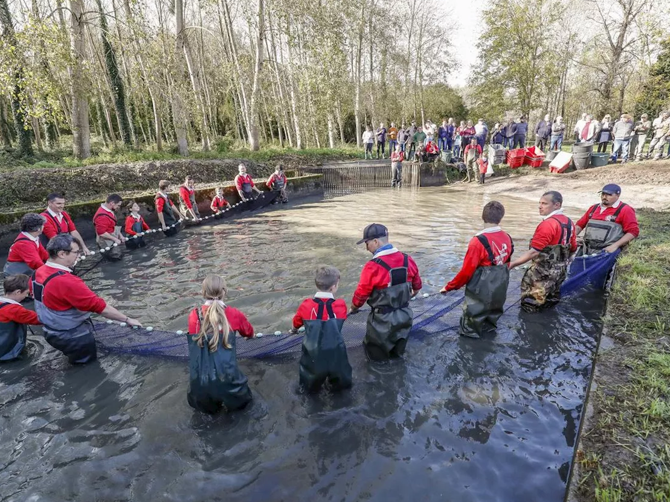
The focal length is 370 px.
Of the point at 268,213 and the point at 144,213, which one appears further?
the point at 268,213

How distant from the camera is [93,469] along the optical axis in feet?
9.56

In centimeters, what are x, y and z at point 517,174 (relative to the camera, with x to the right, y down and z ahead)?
(935, -393, 1938)

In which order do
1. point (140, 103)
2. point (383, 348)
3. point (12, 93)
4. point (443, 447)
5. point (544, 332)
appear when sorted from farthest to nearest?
1. point (140, 103)
2. point (12, 93)
3. point (544, 332)
4. point (383, 348)
5. point (443, 447)

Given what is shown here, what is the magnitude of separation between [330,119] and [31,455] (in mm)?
26835

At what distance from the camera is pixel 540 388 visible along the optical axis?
12.6 feet

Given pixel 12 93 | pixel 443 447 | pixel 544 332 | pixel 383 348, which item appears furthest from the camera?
pixel 12 93

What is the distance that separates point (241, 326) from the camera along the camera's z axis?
3555 millimetres

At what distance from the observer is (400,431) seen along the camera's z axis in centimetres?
333

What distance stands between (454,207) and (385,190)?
560cm

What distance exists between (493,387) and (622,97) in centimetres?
2974

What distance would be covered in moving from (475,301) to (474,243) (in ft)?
2.50

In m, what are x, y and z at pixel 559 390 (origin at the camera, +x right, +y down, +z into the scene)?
(2.25, 1.40, 3.81)

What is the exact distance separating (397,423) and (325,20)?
2588cm

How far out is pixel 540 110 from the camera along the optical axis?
33.1 metres

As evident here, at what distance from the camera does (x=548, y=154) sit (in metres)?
19.2

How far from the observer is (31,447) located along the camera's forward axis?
3.10 metres

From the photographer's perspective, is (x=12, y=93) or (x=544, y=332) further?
(x=12, y=93)

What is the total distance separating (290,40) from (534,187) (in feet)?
45.5

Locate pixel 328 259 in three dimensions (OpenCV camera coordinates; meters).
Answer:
(-0.14, 0.18, 8.17)

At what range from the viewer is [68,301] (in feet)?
12.7

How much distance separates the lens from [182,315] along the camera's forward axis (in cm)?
563

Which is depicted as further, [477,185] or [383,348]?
[477,185]
